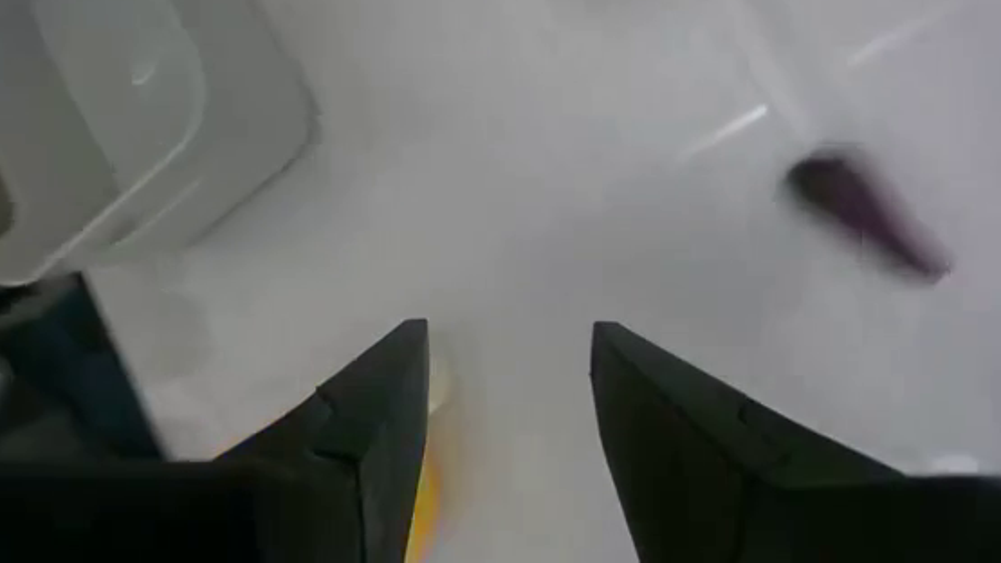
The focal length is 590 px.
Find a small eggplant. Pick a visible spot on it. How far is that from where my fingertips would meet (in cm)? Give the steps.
Where the fingertips would meet: pixel (517, 341), depth ≈ 10.9 cm
Small eggplant: pixel (864, 213), depth ≈ 20.4 cm
Ahead = object depth − fingertip depth = 20.4 − 10.9 = 9.5 cm
Right of the fingertips ≈ 13.2 cm
Down from the fingertips ≈ -2.8 cm
Distance = √(ahead² + right² + down²) = √(9.5² + 13.2² + (-2.8)²) = 16.5 cm
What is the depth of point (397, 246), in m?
0.272
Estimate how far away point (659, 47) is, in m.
0.225
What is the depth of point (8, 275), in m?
0.241
